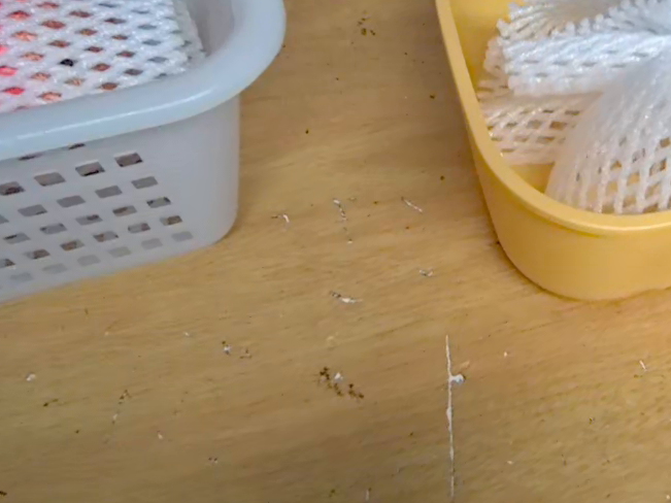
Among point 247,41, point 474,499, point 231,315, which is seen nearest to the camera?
point 247,41

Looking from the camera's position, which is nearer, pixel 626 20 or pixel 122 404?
pixel 626 20

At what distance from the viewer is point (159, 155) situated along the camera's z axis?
233mm

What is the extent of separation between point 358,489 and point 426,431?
0.029 m

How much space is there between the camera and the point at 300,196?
0.313 metres

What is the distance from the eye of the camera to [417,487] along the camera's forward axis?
0.237m

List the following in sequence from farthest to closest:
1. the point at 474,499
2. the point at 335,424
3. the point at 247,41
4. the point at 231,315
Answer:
the point at 231,315 → the point at 335,424 → the point at 474,499 → the point at 247,41

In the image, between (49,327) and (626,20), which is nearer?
(626,20)

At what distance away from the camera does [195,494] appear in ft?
0.821

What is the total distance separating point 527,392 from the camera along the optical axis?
248 mm

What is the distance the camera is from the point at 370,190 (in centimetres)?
31.0

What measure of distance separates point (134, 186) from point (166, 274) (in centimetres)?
6.2

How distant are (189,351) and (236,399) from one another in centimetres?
2.7

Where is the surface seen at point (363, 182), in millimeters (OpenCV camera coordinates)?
(15, -28, 313)

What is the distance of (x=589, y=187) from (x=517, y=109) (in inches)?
2.09

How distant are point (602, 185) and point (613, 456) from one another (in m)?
0.090

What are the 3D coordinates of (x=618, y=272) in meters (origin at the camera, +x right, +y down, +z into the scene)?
(0.103, 0.008, 0.237)

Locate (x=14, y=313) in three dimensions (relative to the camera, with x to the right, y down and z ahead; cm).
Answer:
(-11.1, 2.2, 30.1)

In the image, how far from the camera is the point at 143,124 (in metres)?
0.202

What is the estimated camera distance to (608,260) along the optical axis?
0.229 m

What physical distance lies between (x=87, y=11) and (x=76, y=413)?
13.2cm

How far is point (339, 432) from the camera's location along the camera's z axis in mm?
253

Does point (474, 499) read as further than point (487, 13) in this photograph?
No
